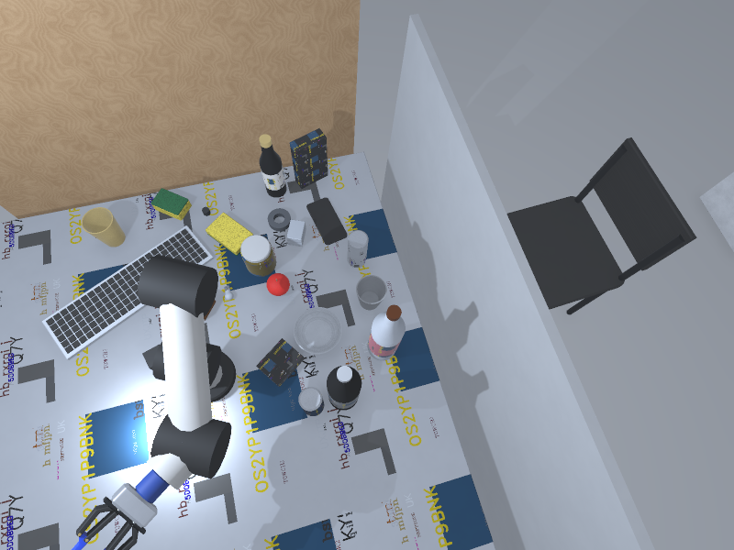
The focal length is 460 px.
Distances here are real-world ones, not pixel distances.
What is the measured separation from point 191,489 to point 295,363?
14.50 inches

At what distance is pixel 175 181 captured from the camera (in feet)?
5.11

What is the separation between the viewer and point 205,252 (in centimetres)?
126.6

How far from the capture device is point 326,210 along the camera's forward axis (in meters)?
1.35

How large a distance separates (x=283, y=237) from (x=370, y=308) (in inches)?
12.96

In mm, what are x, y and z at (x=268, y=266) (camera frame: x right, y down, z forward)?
(-263, -23, 1221)

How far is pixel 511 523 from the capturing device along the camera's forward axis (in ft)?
3.84

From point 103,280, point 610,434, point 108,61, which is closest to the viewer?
point 108,61

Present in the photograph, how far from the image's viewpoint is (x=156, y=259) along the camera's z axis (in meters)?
0.83

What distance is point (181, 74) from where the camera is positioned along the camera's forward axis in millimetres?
1180

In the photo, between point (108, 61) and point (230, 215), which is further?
point (230, 215)

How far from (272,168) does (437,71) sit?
499 millimetres

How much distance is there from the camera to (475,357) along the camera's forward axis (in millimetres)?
1143

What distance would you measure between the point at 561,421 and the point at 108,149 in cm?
137.5

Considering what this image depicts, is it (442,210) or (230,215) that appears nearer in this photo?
(442,210)

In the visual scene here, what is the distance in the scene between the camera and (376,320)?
1.03 metres

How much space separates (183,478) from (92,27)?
968 mm

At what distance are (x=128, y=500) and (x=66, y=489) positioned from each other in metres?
0.42

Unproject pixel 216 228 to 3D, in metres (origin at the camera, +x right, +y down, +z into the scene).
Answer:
(-0.424, -0.130, 1.285)

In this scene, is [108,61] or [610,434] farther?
[610,434]

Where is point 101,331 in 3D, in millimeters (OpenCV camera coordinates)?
(-679, 144, 1171)

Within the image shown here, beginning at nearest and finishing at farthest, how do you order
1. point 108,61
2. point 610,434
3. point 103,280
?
point 108,61 → point 103,280 → point 610,434

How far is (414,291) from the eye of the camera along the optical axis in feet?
5.25
